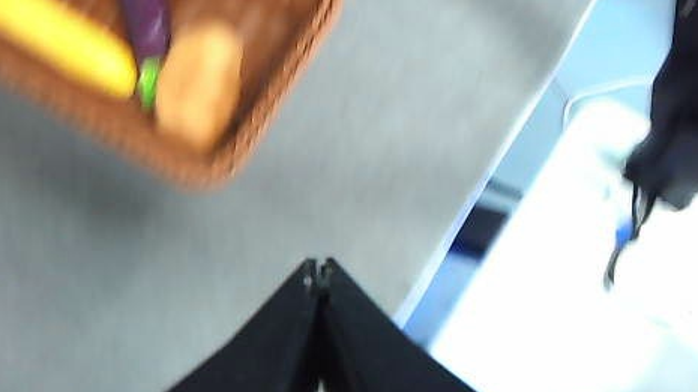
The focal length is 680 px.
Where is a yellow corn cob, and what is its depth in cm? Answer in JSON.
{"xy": [26, 14], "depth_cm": 52.7}
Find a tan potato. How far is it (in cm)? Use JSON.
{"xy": [198, 81], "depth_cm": 51.5}
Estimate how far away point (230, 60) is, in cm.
53.3
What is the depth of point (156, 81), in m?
0.53
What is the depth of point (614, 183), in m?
0.57
